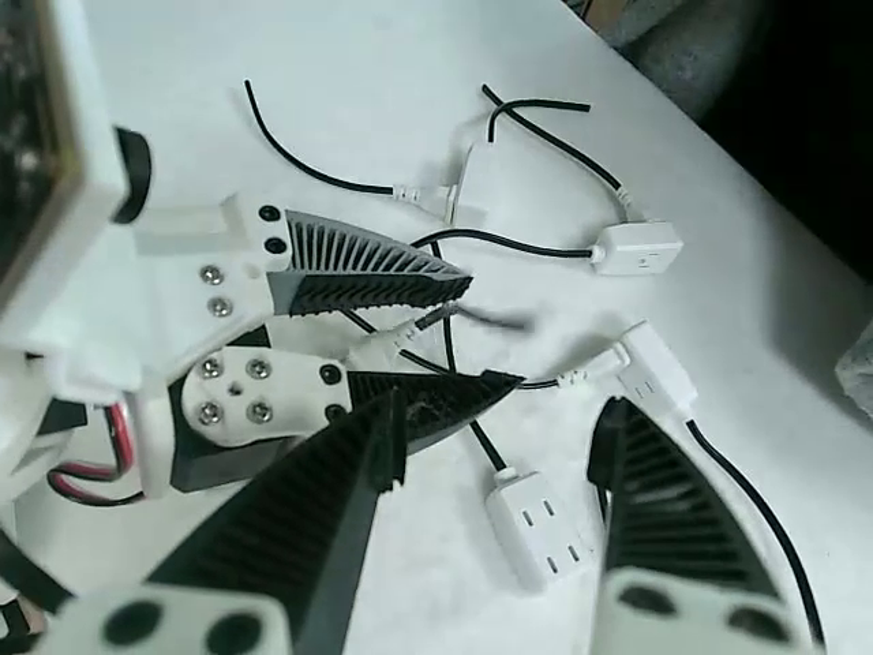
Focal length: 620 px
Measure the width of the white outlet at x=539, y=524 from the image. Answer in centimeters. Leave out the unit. 3
